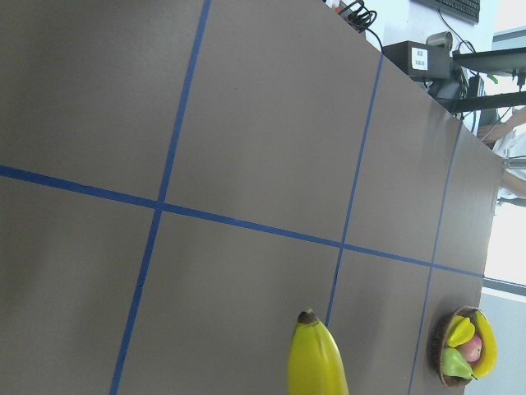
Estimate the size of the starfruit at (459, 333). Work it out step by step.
Physical size ≈ 8.7 cm
Endpoints: (454, 346), (468, 317)
Apparent size = √((468 - 454)² + (346 - 317)²) = 32 px
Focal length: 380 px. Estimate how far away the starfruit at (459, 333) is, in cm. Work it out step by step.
Distance from the camera = focal length × physical size / apparent size = 380 × 8.7 / 32 = 103.3 cm
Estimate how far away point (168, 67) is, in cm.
47.8
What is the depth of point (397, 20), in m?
0.99
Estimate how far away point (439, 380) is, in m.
1.10
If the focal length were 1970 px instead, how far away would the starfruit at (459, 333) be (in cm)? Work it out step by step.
Distance from the camera = focal length × physical size / apparent size = 1970 × 8.7 / 32 = 535.6 cm
